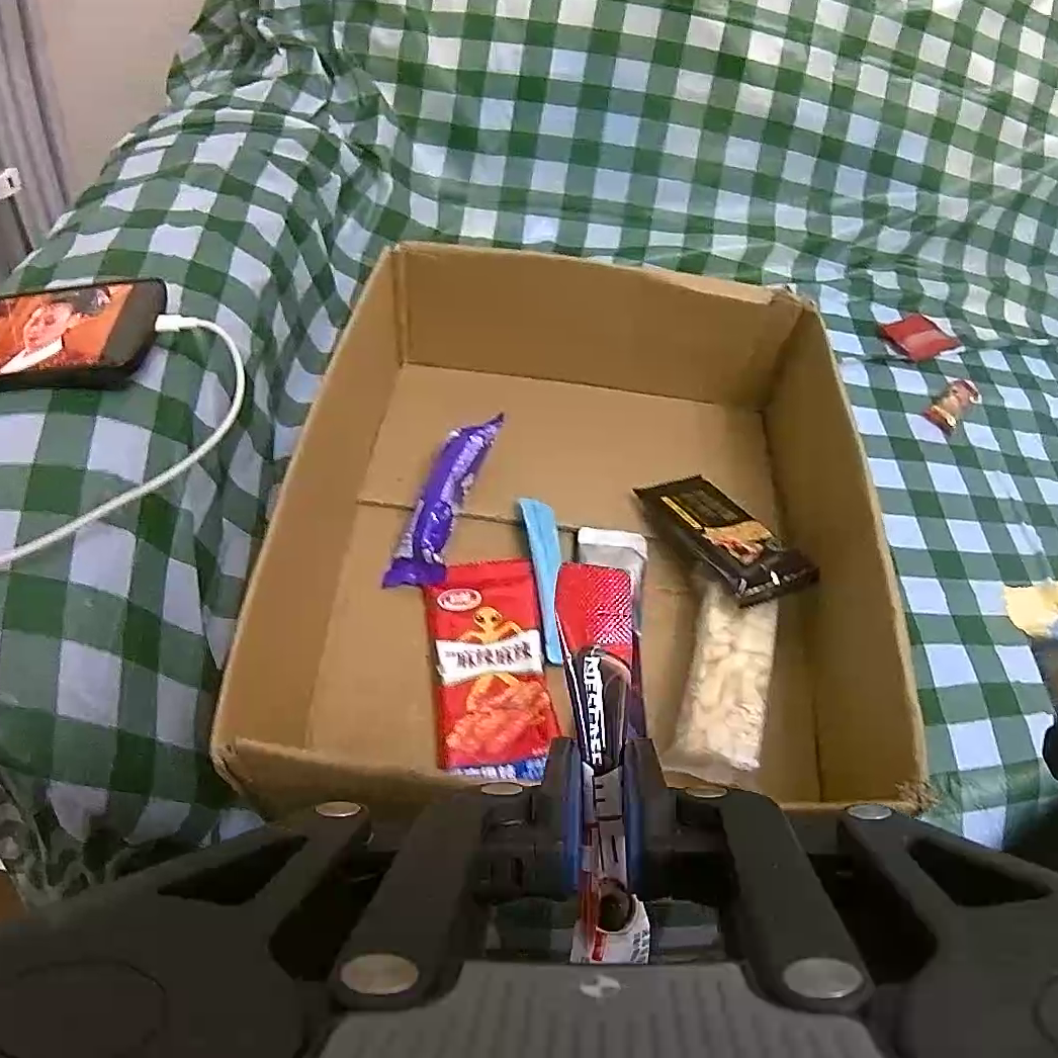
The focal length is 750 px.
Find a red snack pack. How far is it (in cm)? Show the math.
Position in the image: (494, 707)
Opposite edges: (438, 678), (542, 668)
Apparent span = √((542 - 438)² + (678 - 668)²) = 104 px
Actual span ≈ 5.3 cm
Distance from the camera = focal length × actual span / apparent span = 750 × 5.3 / 104 = 38.2 cm
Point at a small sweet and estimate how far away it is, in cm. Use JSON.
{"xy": [421, 551], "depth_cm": 40.3}
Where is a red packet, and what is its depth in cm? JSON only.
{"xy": [909, 333], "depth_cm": 66.2}
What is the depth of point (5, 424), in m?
0.27
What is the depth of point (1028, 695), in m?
0.44
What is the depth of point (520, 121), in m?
0.62
